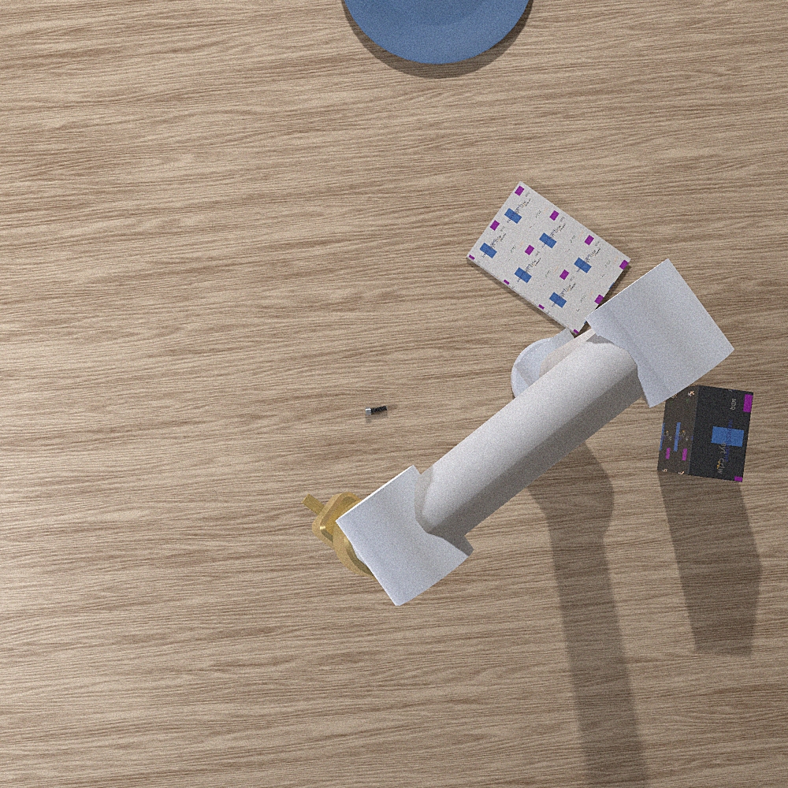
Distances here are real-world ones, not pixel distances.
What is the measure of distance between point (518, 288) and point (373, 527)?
698 mm

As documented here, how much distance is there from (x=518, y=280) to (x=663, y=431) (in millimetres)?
271

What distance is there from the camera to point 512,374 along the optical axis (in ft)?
5.30

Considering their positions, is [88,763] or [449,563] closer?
[449,563]

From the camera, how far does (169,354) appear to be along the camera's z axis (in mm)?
1651

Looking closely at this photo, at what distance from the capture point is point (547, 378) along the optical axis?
3.242 ft

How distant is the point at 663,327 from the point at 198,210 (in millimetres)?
871

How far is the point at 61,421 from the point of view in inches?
64.96

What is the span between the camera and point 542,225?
164.1 centimetres

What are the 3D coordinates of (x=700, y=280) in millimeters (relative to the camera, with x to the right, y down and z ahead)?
(401, -149, 1645)

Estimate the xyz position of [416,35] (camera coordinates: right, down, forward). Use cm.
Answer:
(2.9, -46.9, 165.0)

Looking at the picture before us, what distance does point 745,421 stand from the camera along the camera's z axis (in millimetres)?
1457

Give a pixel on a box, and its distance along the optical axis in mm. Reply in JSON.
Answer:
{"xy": [706, 433], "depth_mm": 1457}

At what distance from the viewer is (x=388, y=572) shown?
101.4 cm

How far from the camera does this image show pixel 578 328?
64.40 inches

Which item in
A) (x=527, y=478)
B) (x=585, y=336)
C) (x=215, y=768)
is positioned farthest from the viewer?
(x=215, y=768)

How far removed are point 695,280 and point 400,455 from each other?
447mm

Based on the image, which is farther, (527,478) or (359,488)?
(359,488)
